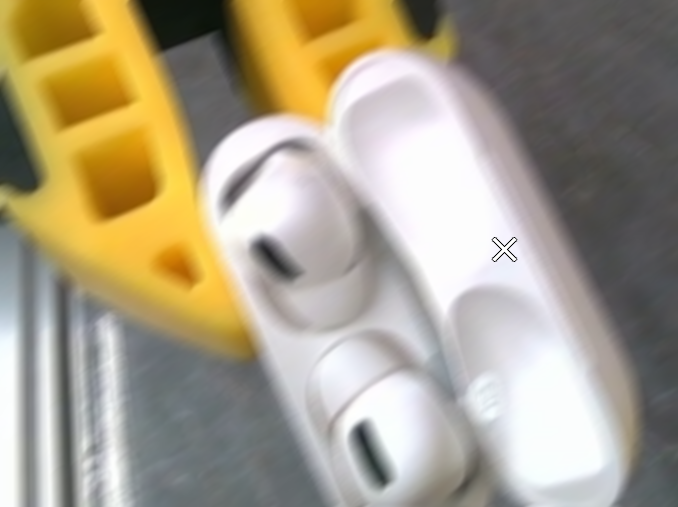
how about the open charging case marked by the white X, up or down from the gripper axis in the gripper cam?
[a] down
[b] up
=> b
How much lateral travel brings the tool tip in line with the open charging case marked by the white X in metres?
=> Right 0.018 m
